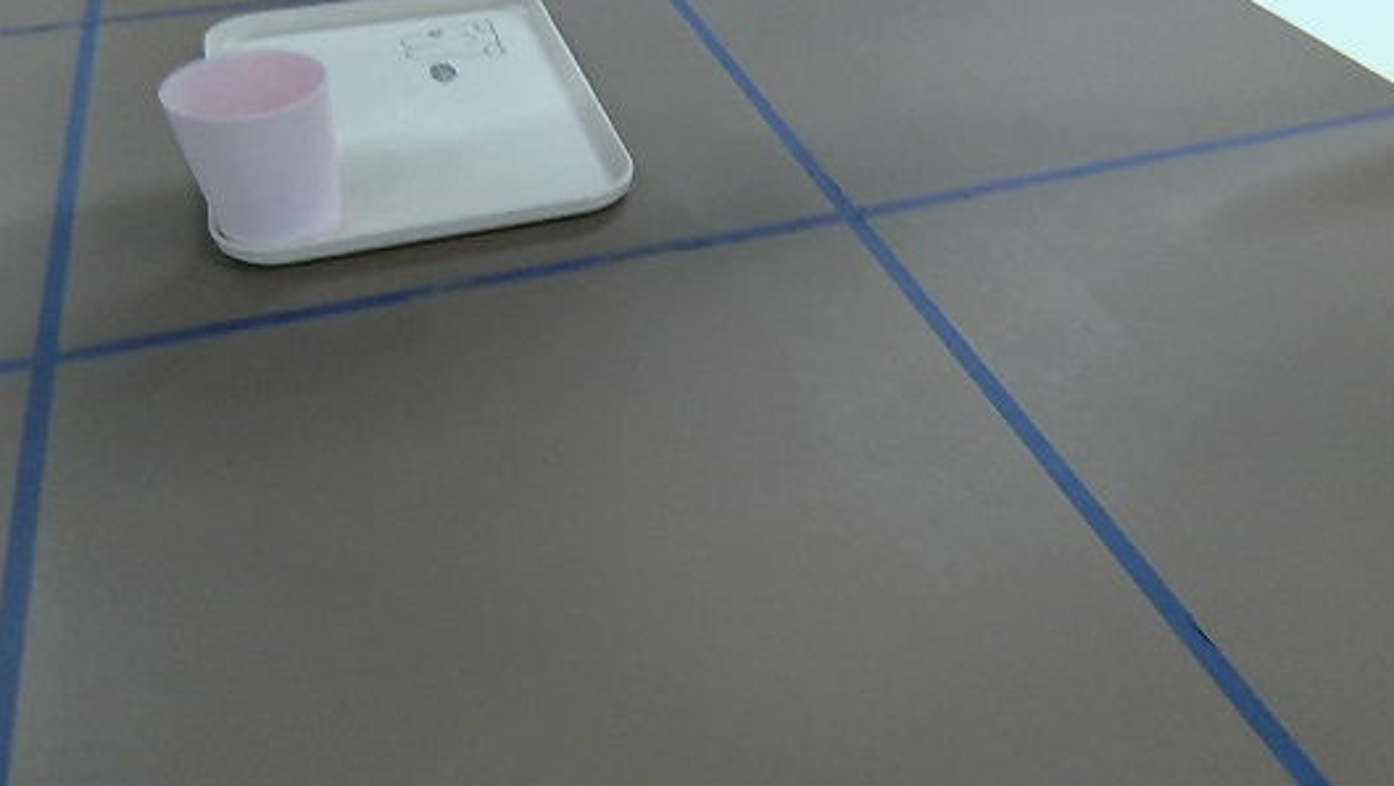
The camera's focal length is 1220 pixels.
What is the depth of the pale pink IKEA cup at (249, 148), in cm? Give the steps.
True size ≈ 9.6 cm
Edge pixels: (239, 54), (261, 245)
Size in the image = √((261 - 239)² + (245 - 54)²) = 192 px
Depth = focal length · true size / size in the image = 1220 · 9.6 / 192 = 61.0 cm
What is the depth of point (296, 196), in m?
0.602
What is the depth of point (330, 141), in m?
0.610
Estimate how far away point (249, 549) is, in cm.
46.3
